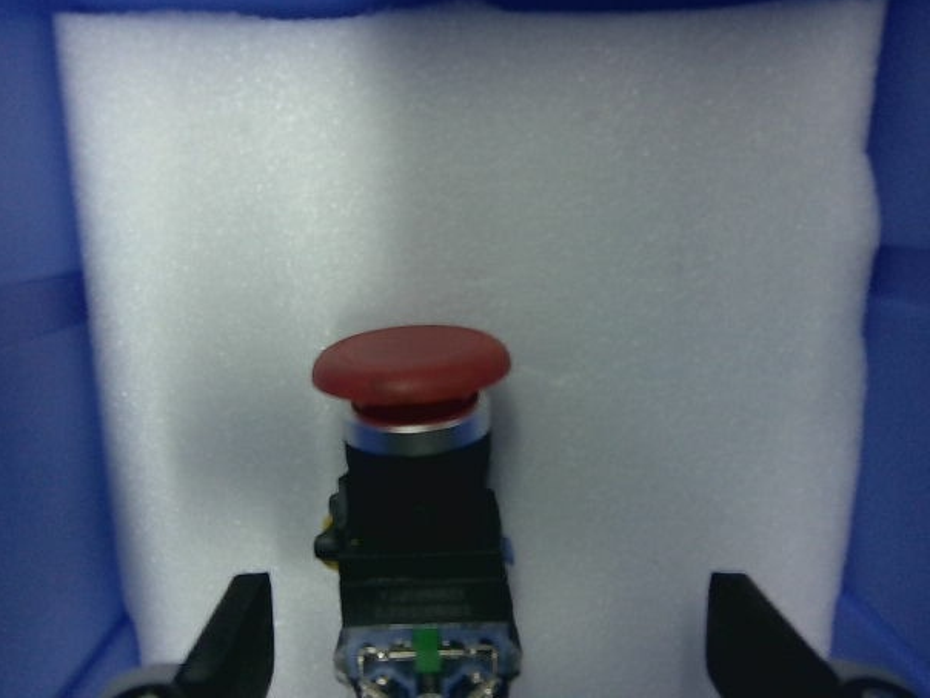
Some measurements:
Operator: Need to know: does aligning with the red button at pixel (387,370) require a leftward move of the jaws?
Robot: yes
